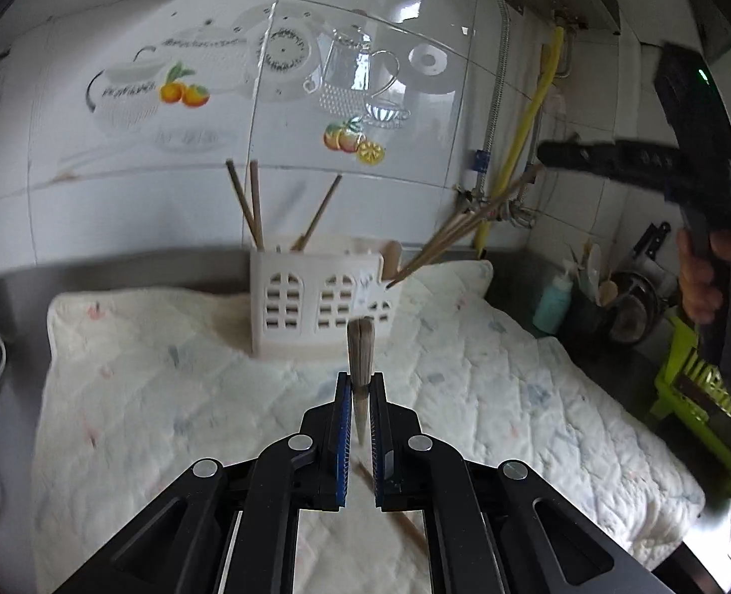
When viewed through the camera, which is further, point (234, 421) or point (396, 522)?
point (234, 421)

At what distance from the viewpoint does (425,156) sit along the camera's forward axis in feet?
1.531

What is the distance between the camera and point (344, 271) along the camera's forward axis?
0.346 m

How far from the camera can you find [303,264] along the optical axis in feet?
1.067

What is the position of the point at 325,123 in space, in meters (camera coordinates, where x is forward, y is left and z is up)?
(0.371, 0.053, 0.236)

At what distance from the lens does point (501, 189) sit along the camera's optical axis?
544 millimetres

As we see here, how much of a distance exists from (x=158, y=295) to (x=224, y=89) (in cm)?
27.4

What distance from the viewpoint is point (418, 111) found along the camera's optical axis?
0.420m

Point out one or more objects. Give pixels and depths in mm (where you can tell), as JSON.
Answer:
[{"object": "pale quilted cloth", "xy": [159, 381], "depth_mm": 287}, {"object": "green rack", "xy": [695, 381]}, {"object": "white holder", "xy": [324, 301], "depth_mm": 356}, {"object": "tiled wall", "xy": [109, 190], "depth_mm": 270}, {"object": "teal bottle", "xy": [552, 306], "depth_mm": 565}]

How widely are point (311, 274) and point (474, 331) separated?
32.3 centimetres

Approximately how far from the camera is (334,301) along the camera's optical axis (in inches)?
14.18

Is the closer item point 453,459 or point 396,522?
point 453,459

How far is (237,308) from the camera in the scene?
0.379 m

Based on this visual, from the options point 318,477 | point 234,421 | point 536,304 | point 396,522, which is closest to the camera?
point 318,477

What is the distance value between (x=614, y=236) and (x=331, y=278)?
0.802 metres

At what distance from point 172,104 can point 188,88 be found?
0.027 m

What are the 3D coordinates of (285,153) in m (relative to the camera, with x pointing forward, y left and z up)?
(0.368, 0.106, 0.190)

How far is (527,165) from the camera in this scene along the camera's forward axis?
1.743 feet
